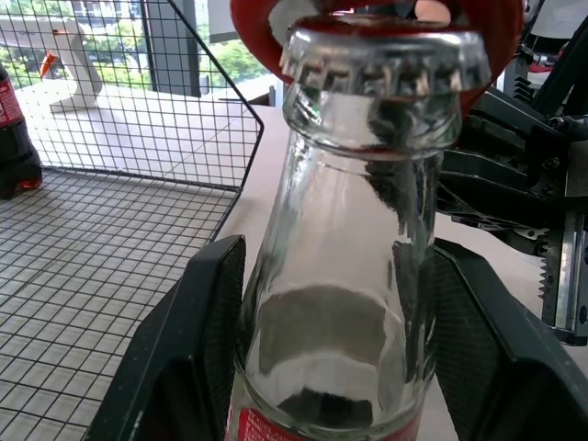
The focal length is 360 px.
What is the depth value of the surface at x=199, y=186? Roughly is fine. 14 inches.
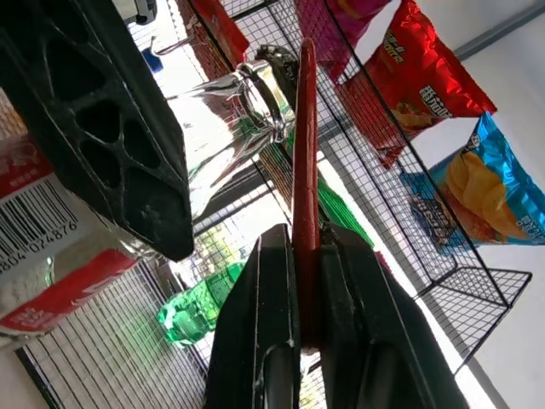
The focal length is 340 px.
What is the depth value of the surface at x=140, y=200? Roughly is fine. 3 inches.
